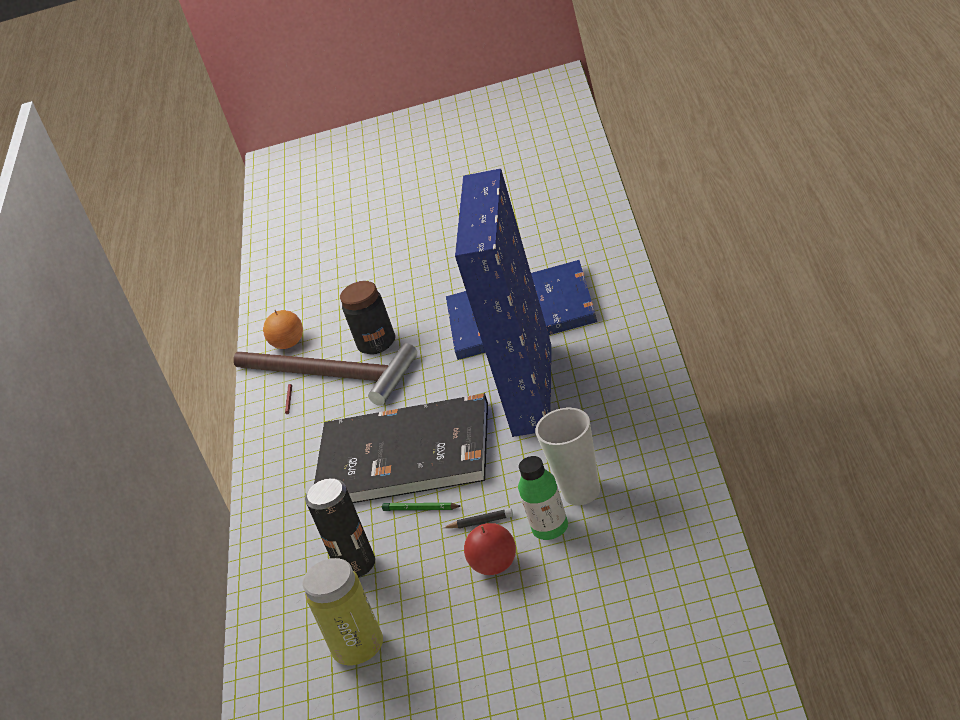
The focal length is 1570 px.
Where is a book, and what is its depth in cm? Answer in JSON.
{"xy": [407, 448], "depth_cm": 214.6}
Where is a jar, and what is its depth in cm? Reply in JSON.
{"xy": [367, 317], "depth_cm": 232.4}
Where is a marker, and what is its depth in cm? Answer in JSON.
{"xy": [481, 519], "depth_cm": 201.3}
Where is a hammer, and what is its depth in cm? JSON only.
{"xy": [337, 368], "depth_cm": 232.9}
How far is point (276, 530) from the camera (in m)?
2.111
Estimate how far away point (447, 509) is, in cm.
205.3
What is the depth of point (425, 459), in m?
2.118
